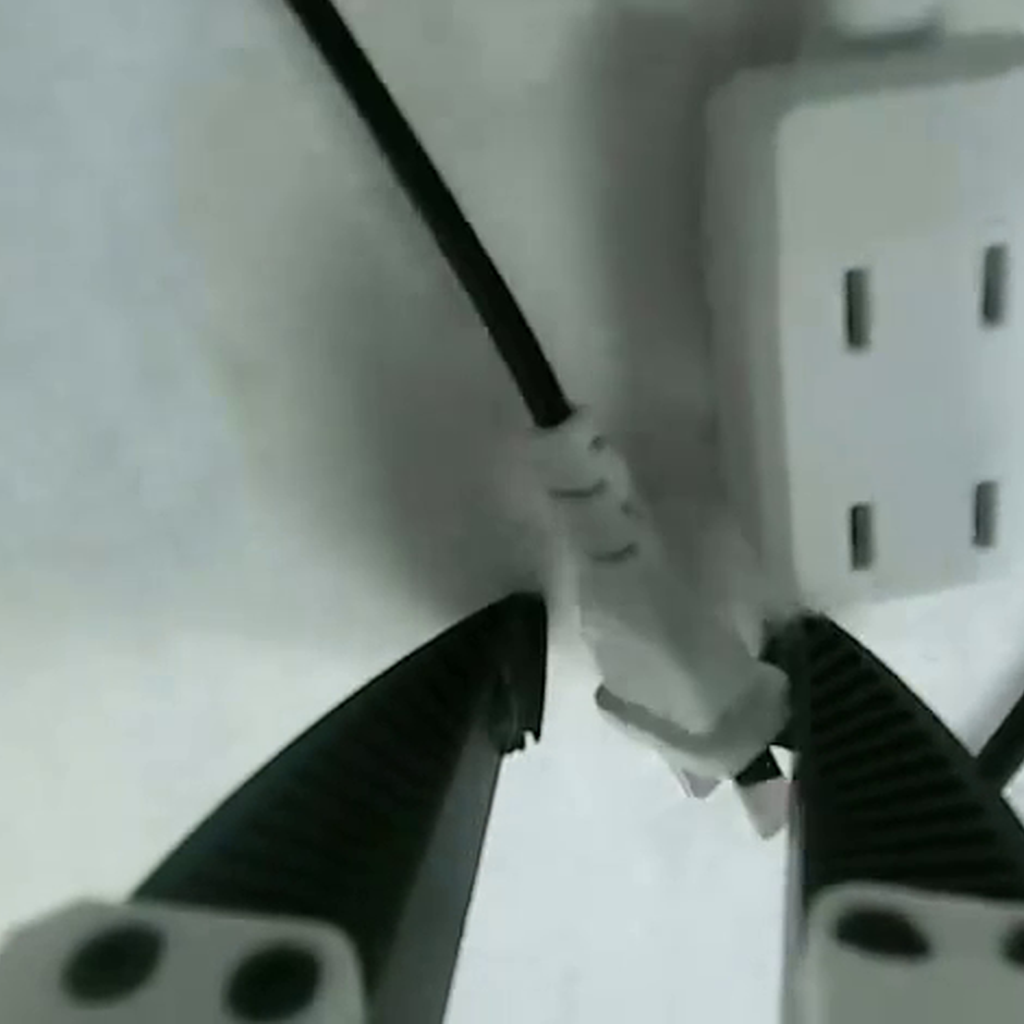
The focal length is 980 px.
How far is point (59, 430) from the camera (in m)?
0.109
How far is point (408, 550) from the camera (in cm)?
11.9
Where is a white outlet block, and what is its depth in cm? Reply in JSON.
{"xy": [890, 216], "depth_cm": 9.6}
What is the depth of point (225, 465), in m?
0.112
